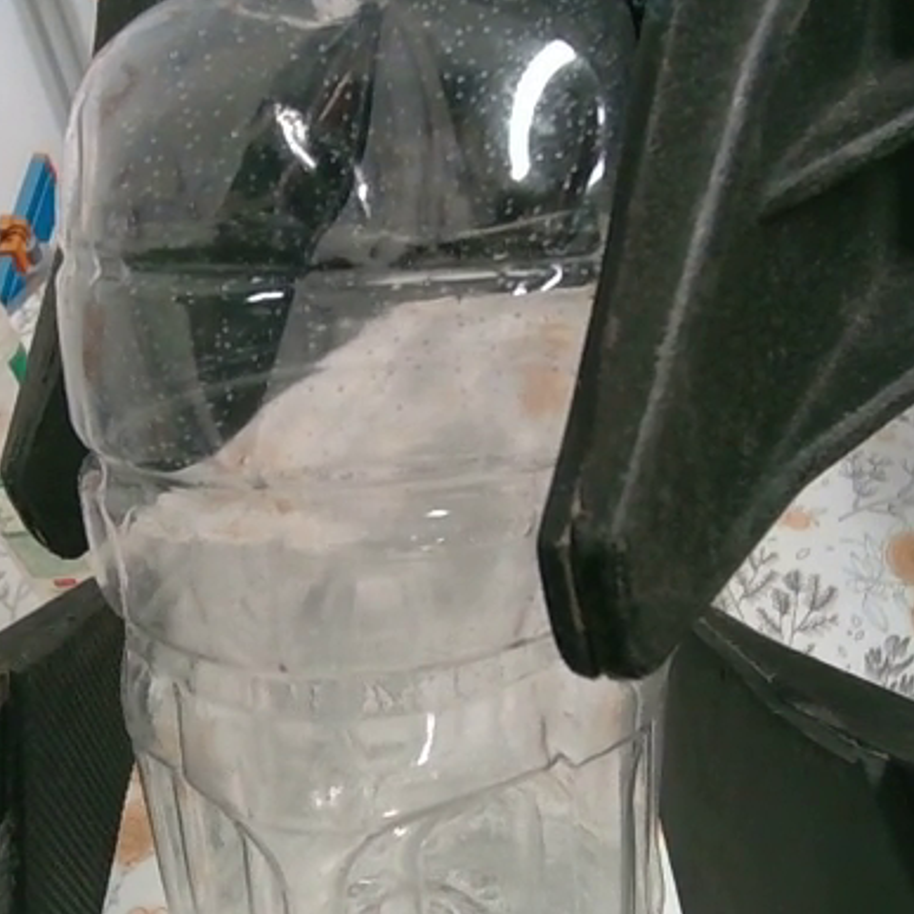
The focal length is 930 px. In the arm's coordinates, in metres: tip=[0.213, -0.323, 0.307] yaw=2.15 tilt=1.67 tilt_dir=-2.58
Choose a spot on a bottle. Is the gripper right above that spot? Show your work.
Bottle: pixel (334, 180)
Where the gripper would land: (383, 583)
Error right in the image ≈ 0.011 m, ignoring height (the point only appears left of the landing spot because of the viewpoint)
Error up in the image ≈ -0.027 m, ignoring height (the point only appears above the landing spot because of the viewpoint)
Image right, in the arm's axes = (cos(yaw), sin(yaw)) = (cos(2.15), sin(2.15)) = (-0.547, 0.837)
Image up, in the arm's axes = (-sin(yaw), cos(yaw)) = (-0.837, -0.547)
Move = error right · image right + error up · image up = 0.011 · (-0.547, 0.837) + (-0.027) · (-0.837, -0.547) = (0.017, 0.024) m
Target = tip + move = (0.213, -0.323) + (0.017, 0.024) = (0.230, -0.299) m
Length of the move = √(0.017² + 0.024²) = 0.029 m
Lined up (within 0.02 m)? 0.029 ≥ 0.02, so no
